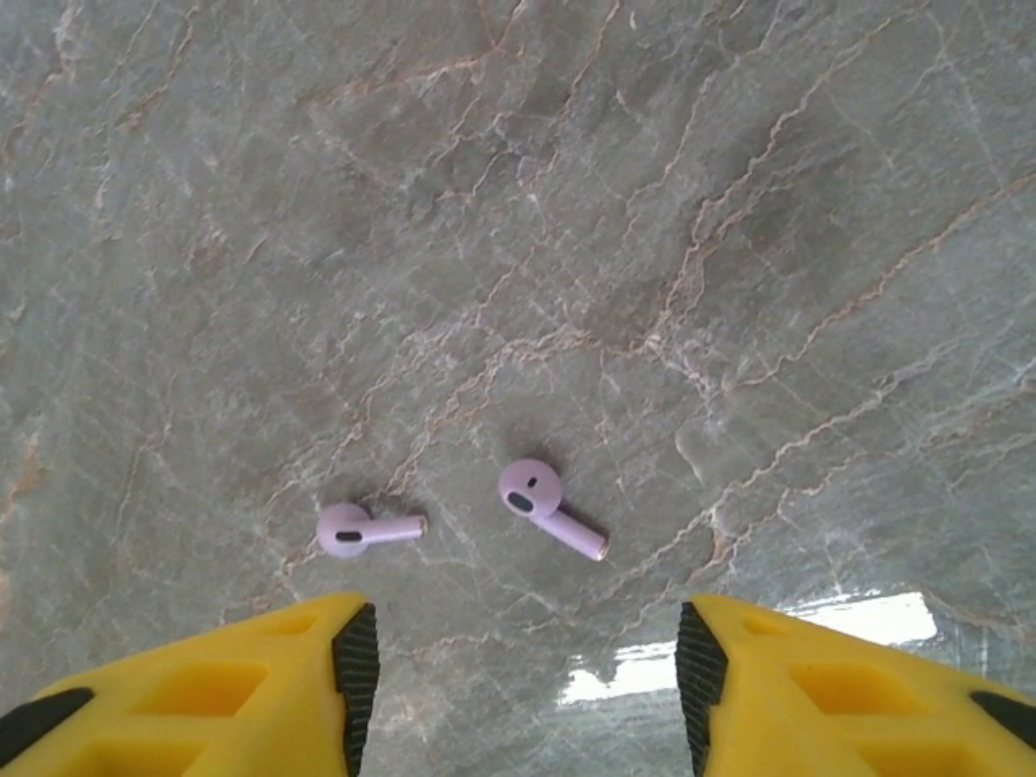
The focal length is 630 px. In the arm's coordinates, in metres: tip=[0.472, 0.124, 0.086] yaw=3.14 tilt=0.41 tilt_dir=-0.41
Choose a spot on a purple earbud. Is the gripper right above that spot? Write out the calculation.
Purple earbud: pixel (347, 530)
Going straight down, the gripper lands at: (628, 454)
Error right in the image: about -0.073 m
Error up in the image: about -0.027 m
Image right, in the arm's axes = (cos(yaw), sin(yaw)) = (cos(3.14), sin(3.14)) = (-1.000, 0.002)
Image up, in the arm's axes = (-sin(yaw), cos(yaw)) = (-0.002, -1.000)
Move = error right * image right + error up * image up = -0.073 * (-1.000, 0.002) + (-0.027) * (-0.002, -1.000) = (0.073, 0.027) m
Target = tip + move = (0.472, 0.124) + (0.073, 0.027) = (0.545, 0.151) m
Length of the move = sqrt(0.073^2 + 0.027^2) = 0.078 m
Lined up (within 0.02 m)? 0.078 >= 0.02, so no
